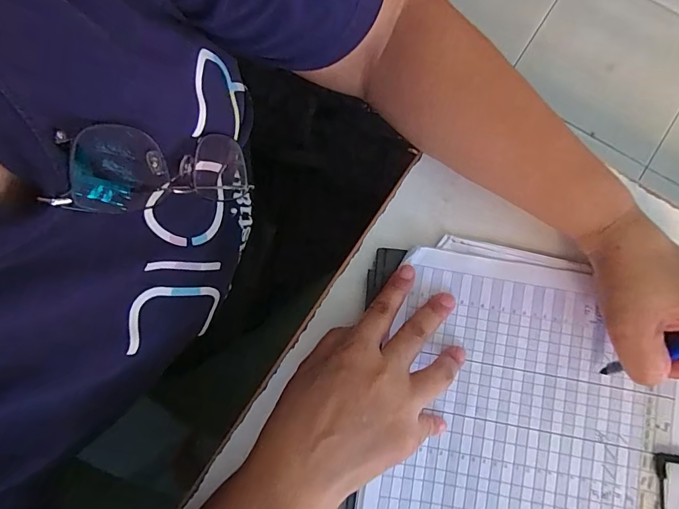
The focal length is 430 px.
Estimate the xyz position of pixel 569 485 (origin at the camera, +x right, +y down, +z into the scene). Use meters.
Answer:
(0.163, 0.164, 0.304)

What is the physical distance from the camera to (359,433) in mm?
250

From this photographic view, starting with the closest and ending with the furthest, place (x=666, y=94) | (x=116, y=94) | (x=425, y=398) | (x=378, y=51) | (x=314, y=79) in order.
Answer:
(x=116, y=94) → (x=425, y=398) → (x=378, y=51) → (x=314, y=79) → (x=666, y=94)

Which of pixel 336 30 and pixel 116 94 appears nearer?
pixel 116 94

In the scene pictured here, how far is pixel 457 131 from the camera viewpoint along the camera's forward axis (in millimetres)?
297

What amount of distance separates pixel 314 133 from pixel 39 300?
0.387 metres

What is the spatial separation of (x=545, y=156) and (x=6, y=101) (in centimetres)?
28.6

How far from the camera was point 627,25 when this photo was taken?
1.088m

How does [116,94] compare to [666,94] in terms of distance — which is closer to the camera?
[116,94]

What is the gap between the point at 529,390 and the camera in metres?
0.316

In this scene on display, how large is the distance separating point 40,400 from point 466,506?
0.920ft

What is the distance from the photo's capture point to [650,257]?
0.260 metres

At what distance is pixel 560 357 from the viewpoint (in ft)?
1.042

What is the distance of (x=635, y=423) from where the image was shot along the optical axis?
0.306 meters

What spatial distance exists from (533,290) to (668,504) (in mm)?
165

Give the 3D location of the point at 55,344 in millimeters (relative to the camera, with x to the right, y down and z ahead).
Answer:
(-152, 48, 229)

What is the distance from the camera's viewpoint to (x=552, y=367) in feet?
1.041

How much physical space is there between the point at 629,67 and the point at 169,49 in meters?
1.208

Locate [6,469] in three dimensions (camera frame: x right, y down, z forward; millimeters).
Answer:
(-171, 111, 221)

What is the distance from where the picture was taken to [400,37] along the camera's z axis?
29.1cm

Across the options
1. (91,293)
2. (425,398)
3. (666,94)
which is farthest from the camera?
(666,94)

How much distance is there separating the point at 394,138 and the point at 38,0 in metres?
0.428
